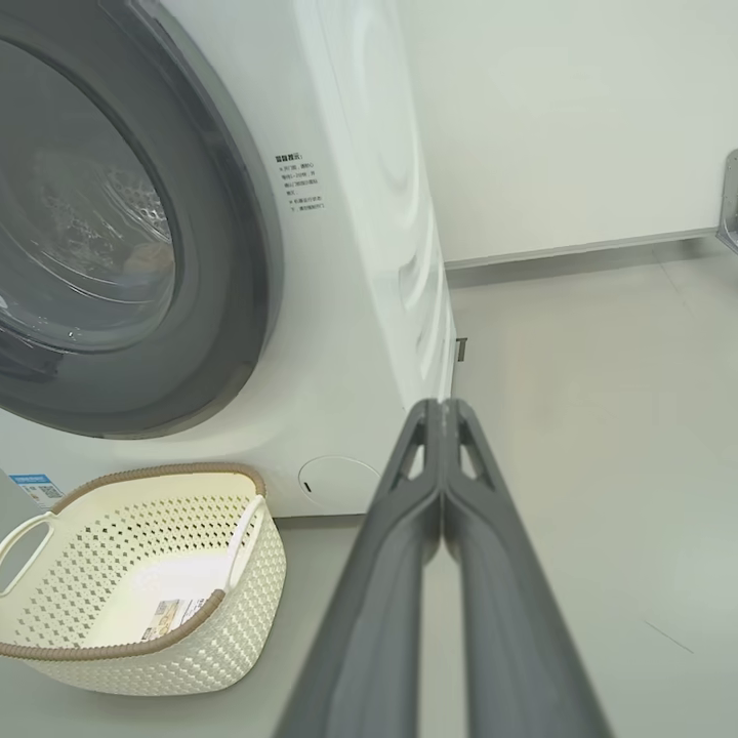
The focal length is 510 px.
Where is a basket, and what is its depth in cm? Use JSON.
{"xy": [132, 611], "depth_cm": 64.0}
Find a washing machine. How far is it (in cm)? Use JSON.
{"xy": [100, 186], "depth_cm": 46.3}
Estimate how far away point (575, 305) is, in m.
1.064
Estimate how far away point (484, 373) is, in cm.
93.2
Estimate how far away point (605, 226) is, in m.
1.063
